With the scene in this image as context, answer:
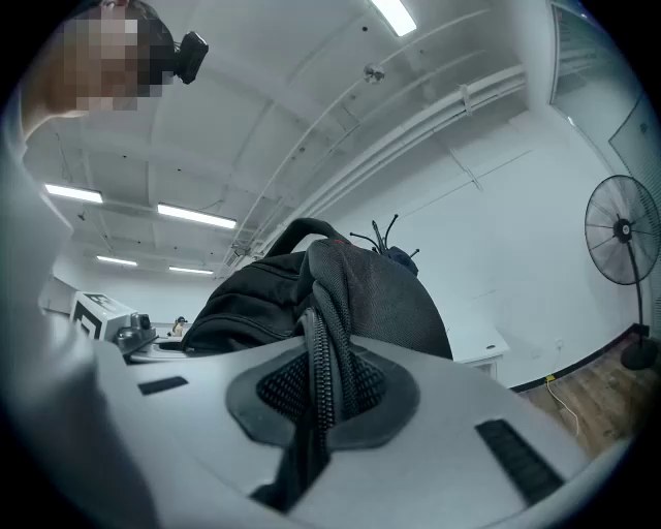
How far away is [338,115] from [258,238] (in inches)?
110.06

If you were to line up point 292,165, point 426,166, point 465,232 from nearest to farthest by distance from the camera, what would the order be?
point 465,232 → point 426,166 → point 292,165

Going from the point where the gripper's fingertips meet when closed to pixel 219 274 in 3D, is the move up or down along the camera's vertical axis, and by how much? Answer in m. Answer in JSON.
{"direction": "down", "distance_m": 0.399}

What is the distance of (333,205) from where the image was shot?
2590 millimetres

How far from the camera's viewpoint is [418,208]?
1635mm

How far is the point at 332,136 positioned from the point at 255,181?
1514mm

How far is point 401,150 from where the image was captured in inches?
57.17

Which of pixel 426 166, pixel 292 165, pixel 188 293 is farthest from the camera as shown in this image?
pixel 188 293

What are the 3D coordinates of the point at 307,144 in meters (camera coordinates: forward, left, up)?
(2.167, 0.388, 1.882)

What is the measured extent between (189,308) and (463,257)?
6.449m

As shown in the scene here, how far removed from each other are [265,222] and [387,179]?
7.746 feet

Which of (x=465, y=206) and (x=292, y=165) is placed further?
(x=292, y=165)

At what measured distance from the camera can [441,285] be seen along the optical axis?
1399 mm

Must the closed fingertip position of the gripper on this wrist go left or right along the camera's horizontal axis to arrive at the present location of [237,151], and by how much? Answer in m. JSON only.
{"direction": "left", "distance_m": 1.446}

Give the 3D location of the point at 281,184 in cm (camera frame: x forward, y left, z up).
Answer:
(275.9, 96.0, 146.8)

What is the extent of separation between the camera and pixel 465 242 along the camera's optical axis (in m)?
1.270

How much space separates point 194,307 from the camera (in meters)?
3.920

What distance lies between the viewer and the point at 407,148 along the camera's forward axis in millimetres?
1419

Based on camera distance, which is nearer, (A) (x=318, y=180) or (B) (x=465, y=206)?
(B) (x=465, y=206)

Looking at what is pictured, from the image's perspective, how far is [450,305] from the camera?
1.308 m

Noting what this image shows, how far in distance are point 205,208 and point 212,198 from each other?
1.048 feet

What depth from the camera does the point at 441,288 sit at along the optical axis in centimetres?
139.7

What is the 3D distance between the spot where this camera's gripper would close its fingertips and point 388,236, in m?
1.930

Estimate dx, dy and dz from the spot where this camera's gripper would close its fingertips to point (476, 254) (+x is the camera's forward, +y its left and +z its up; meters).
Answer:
(1.078, -1.407, 0.111)

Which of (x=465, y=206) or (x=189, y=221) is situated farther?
(x=189, y=221)

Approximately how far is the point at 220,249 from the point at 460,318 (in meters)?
5.178

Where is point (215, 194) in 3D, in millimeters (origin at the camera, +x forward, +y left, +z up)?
(2378, 2147, 1221)
